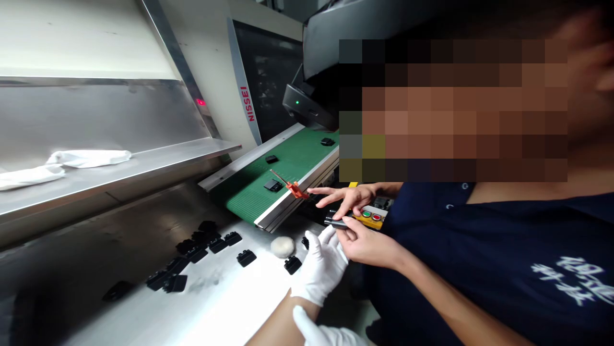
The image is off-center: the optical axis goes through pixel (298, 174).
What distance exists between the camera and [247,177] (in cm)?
66.3

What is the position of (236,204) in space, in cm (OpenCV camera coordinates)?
(-22.7, 14.9, 56.2)

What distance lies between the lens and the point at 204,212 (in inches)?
28.87

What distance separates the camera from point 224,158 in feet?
2.27

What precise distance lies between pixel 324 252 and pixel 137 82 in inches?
28.82

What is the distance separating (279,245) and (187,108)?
691mm

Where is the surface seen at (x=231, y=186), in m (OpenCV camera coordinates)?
(-0.286, 0.073, 0.653)

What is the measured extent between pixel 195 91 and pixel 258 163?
0.40 meters

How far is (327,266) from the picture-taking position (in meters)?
0.28

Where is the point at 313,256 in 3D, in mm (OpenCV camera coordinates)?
(27, 199, 276)

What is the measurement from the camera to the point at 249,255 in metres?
0.50

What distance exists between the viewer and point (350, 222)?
26.8 centimetres

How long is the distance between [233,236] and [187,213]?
33.1 centimetres

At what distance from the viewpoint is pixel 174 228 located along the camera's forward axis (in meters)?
0.64

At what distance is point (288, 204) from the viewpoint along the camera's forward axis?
1.681 ft

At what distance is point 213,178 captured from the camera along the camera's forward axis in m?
0.67
